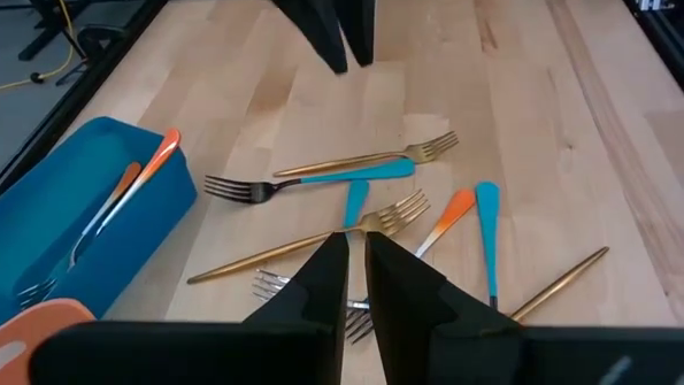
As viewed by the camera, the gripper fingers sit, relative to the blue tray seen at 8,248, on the right.
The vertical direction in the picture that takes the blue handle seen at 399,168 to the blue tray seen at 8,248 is down.
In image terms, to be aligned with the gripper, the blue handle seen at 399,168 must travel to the left.
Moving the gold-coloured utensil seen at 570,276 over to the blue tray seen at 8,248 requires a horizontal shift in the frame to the left.
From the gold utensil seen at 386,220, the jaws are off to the left as seen in the photo.
